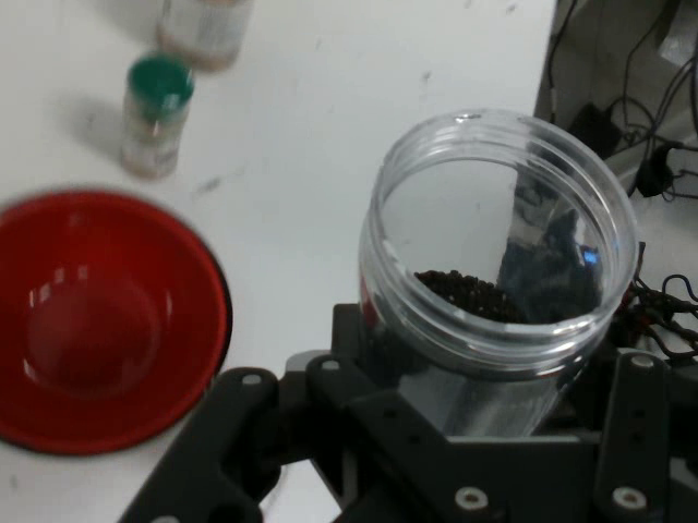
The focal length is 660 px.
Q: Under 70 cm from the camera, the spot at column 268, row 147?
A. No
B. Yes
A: B. Yes
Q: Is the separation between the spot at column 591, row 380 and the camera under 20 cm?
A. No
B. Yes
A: B. Yes
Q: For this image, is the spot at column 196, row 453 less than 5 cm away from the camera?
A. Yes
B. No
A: B. No
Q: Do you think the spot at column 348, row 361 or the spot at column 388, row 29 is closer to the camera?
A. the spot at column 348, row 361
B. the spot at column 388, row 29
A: A. the spot at column 348, row 361
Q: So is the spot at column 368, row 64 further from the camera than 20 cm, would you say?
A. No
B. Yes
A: B. Yes
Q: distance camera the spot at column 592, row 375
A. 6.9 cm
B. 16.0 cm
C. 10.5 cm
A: B. 16.0 cm
